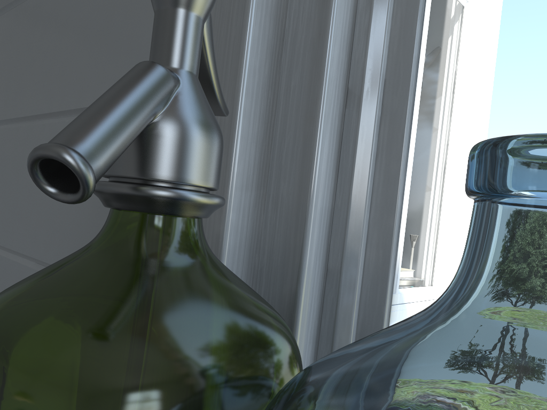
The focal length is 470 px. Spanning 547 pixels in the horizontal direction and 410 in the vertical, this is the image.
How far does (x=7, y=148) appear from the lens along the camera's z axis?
1.82 ft

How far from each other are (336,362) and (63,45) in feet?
6.25

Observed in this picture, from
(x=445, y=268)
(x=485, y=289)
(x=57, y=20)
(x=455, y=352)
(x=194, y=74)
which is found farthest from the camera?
(x=485, y=289)

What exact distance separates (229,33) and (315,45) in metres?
0.05

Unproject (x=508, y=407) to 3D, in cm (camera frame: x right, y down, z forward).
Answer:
(327, 269, 658)

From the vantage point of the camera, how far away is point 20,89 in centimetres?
54

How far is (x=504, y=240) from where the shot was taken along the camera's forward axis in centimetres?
706

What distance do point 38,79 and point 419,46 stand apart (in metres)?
0.41

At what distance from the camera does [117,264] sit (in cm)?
321

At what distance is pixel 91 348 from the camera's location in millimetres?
3555

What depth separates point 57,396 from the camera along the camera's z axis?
340cm

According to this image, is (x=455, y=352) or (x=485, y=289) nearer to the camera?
(x=455, y=352)

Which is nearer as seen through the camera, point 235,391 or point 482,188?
point 482,188

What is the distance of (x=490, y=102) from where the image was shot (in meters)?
0.25

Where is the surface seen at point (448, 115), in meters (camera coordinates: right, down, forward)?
(0.10, -0.06, 0.27)

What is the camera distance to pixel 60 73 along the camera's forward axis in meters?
0.47

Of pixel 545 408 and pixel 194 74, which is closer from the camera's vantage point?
pixel 194 74

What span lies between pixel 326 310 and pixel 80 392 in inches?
151

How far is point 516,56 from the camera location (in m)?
0.25

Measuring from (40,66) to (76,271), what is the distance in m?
2.32

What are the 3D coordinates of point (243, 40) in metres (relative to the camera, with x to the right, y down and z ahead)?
(-0.02, -0.10, 0.27)

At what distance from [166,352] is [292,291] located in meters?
3.76

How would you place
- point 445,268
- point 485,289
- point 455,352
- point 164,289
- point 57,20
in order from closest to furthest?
point 445,268, point 57,20, point 164,289, point 455,352, point 485,289
